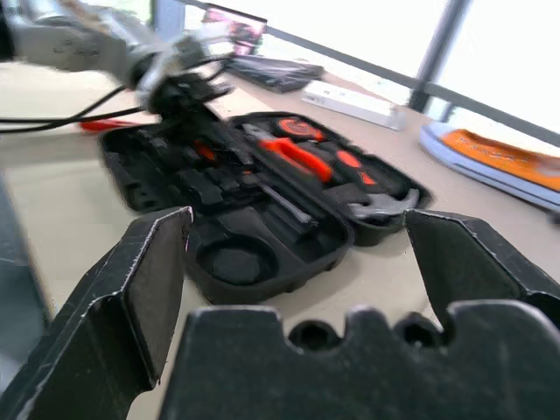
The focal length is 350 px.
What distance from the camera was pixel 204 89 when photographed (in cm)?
31.8

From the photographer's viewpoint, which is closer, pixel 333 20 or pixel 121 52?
pixel 121 52

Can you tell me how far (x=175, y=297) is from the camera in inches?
3.31

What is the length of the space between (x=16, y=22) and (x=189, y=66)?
13.9 centimetres

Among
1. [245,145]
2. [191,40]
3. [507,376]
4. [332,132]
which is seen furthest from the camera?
[332,132]

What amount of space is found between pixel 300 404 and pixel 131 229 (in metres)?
0.053

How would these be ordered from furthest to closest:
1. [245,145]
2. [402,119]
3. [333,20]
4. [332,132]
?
[333,20] > [402,119] > [332,132] > [245,145]

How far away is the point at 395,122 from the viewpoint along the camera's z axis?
2.118ft

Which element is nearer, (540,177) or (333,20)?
(540,177)

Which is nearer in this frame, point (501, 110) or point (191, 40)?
point (191, 40)

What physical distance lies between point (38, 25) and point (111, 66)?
0.060m

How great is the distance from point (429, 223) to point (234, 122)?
1.213 ft

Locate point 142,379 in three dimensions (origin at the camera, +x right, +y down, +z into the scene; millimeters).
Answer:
(-26, 34, 67)

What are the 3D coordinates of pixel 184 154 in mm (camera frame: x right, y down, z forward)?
(-91, -53, 344)

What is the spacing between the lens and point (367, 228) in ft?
0.982

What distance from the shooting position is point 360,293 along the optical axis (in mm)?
266

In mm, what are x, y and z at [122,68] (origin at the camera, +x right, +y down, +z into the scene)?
(-144, -131, 323)

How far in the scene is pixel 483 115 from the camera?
78.1cm

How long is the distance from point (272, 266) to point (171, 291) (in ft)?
0.563

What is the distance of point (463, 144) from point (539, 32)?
0.404 meters

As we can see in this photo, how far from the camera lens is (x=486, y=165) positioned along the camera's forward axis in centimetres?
49.2

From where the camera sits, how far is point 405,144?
0.590 m

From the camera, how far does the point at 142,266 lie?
0.215 ft
